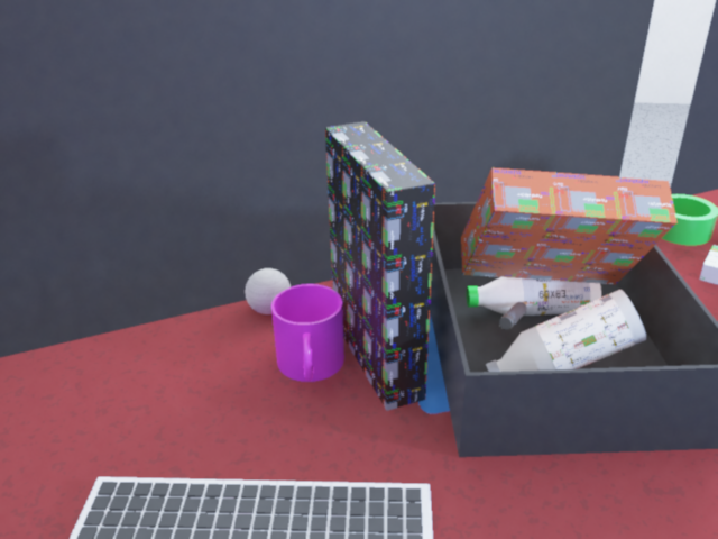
the bottle near x=576, y=337 distance from lens	81.5 centimeters
depth at the surface at x=586, y=386	72.0 centimeters
the marker near x=513, y=314 range from camera	87.9 centimeters
the surface at x=450, y=263 depth estimate	109.9 centimeters
camera-to-box near x=564, y=226 distance	82.4 centimeters
the surface at x=598, y=378 camera distance	71.5 centimeters
